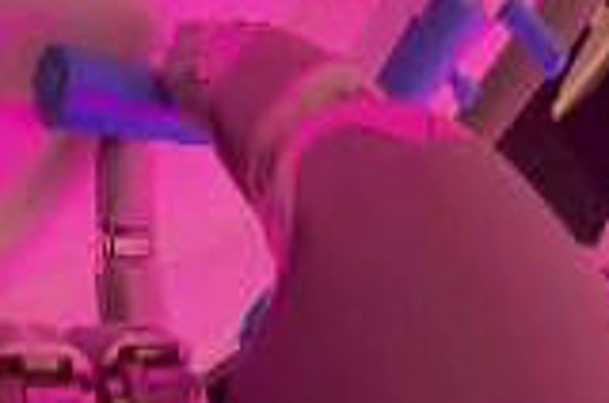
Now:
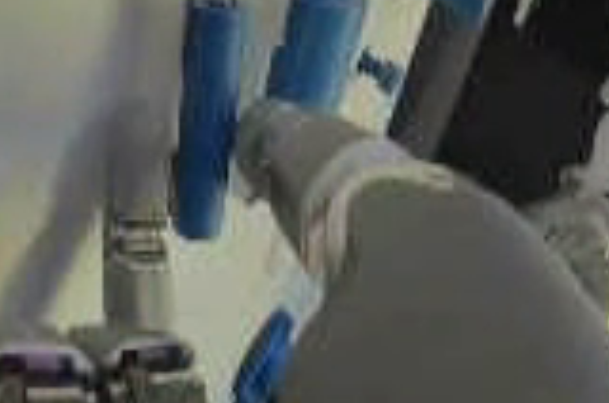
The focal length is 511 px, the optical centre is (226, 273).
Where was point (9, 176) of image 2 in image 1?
[216, 4]
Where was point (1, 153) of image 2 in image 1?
out of view
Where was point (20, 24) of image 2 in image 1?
out of view
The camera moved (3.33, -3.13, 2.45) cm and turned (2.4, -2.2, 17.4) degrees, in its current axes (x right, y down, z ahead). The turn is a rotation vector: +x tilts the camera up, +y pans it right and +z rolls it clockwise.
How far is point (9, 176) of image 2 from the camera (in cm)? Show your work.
In image 1: (216, 4)
Lens distortion: too large to triangulate
Depth: about 10.4 cm
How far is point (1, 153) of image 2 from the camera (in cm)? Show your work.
In image 1: out of view, so can't triangulate
Depth: about 9.9 cm
